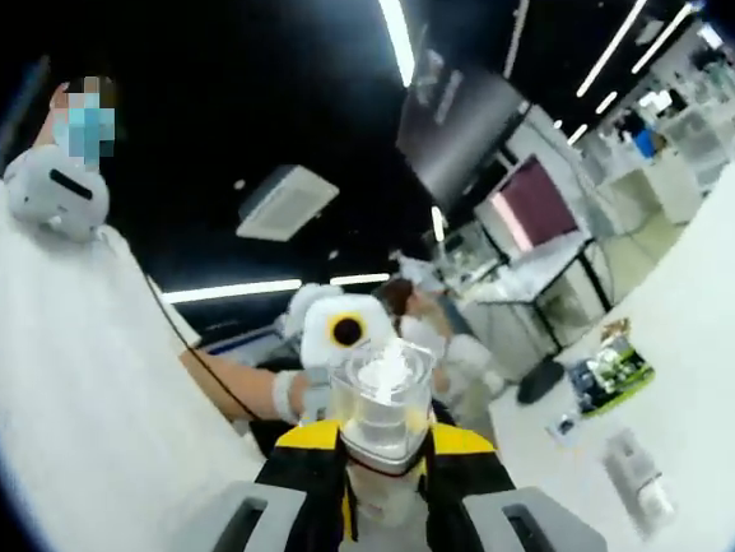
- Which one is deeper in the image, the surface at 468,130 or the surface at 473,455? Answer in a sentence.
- As for the surface at 473,455 and the surface at 468,130, the farther away is the surface at 468,130.
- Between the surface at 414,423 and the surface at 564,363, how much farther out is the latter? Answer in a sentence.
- Along the optical axis, the surface at 564,363 is offset behind the surface at 414,423 by 27.9cm.
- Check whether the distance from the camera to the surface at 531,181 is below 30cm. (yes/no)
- No.
